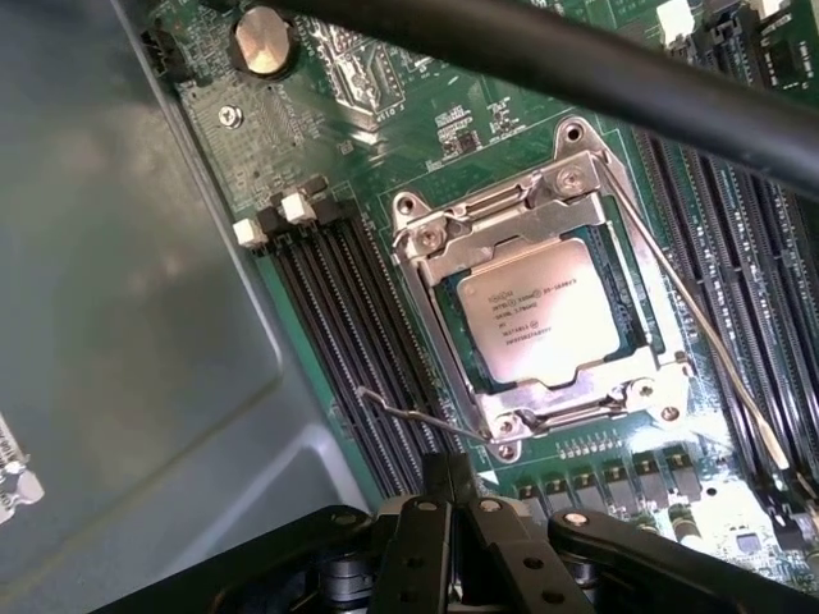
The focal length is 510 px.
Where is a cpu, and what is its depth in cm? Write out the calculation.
Location: (544, 322)
Edges: (477, 345), (604, 292)
Size in the image = √((604 − 477)² + (345 − 292)²) = 138 px
True size ≈ 4.3 cm
Depth = focal length × true size ÷ size in the image = 510 × 4.3 ÷ 138 = 15.9 cm
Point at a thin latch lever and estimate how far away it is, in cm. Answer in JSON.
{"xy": [712, 335], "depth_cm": 15.1}
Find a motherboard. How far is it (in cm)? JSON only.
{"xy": [384, 76], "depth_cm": 15.9}
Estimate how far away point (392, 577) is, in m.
0.079
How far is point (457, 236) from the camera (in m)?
0.163
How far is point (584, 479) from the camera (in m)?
0.177
